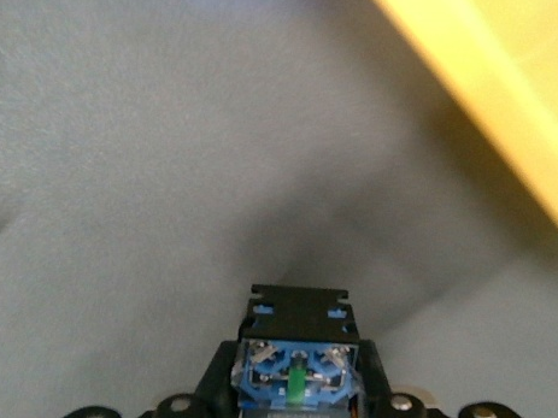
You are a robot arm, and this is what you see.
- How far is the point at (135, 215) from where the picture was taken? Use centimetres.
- 16.3 centimetres
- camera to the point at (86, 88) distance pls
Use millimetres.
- 146 millimetres
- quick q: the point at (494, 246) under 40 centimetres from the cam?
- yes
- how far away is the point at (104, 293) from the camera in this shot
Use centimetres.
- 17.3 centimetres
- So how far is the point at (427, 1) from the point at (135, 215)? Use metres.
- 0.112 metres
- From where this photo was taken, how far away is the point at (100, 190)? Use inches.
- 6.2 inches
